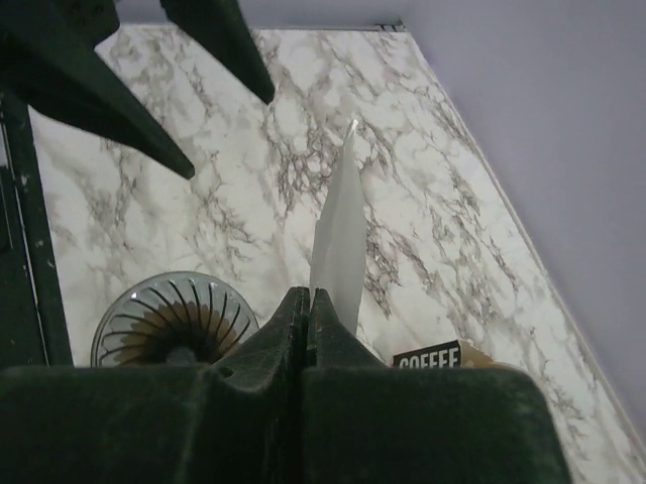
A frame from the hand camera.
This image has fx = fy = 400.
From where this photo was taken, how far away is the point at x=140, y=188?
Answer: It's about 51.4 cm away.
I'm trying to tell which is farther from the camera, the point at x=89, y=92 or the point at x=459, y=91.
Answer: It's the point at x=459, y=91.
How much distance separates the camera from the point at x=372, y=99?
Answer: Looks like 72.6 cm.
